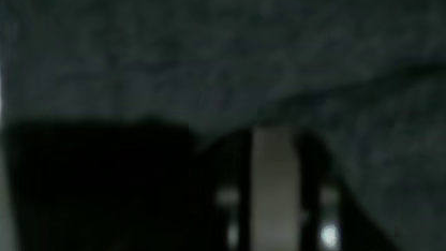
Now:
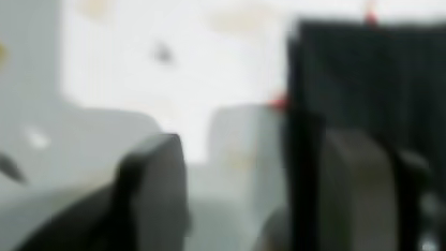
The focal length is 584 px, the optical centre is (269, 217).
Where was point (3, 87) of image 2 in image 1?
out of view
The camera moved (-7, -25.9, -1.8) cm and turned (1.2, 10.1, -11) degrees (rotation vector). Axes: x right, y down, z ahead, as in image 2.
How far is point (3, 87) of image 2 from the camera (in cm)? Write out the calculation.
Same point in image 1: out of view, so can't triangulate
Depth ~ 11.7 cm
